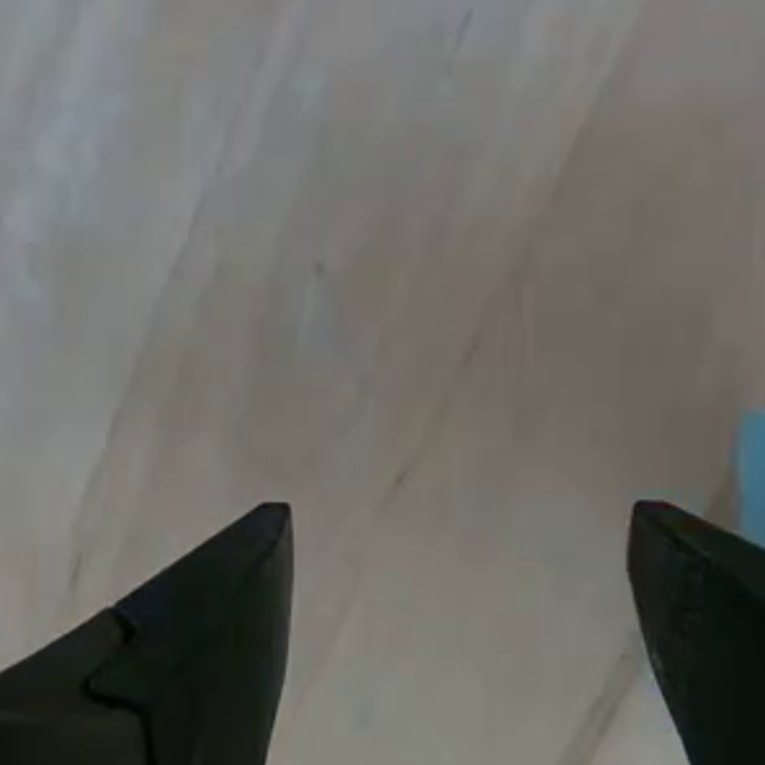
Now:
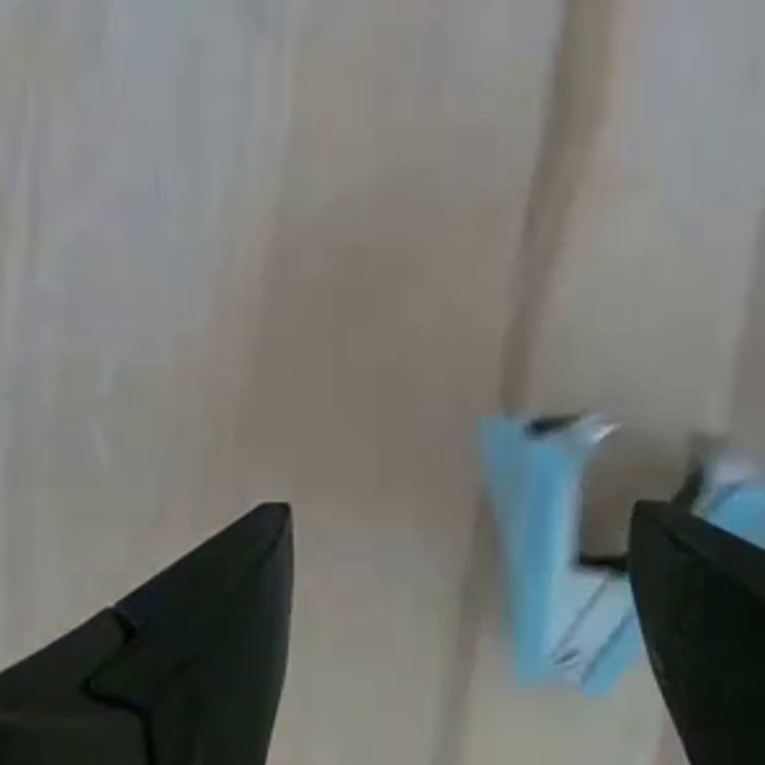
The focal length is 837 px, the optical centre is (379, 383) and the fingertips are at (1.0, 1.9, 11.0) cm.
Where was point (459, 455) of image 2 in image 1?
[707, 455]
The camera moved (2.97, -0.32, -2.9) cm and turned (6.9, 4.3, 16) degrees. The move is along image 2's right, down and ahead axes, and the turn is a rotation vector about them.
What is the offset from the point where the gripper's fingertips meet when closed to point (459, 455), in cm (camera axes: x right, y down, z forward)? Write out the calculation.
Match in image 1: (707, 455)
Lens distortion: small
With the camera's turn undone = (707, 455) rotated by (-6.9, -4.3, -16) degrees = (661, 470)
Shift in x = 661 - 459 = 202 px
Pixels from centre = 661 - 379 = 282 px
Depth = (focal length · move right - pixels from centre · move ahead) / shift = (837 · 2.97 - 282 · (-2.9)) / 202 = (2485.89 - (-817.8)) / 202 = 3303.69 / 202 = 16.4 cm
Right of the camera = (x - centre x) · depth / focal length = (459 - 379) · 16.4 / 837 = 1.6 cm
Down from the camera = (y - centre y) · depth / focal length = (455 - 383) · 16.4 / 837 = 1.4 cm
Offset = (right, down, depth) - fingertips = (1.6, 1.4, 16.4) - (1.0, 1.9, 11.0) = (0.6, -0.5, 5.4) cm
Would the fingertips close on that exact spot? no
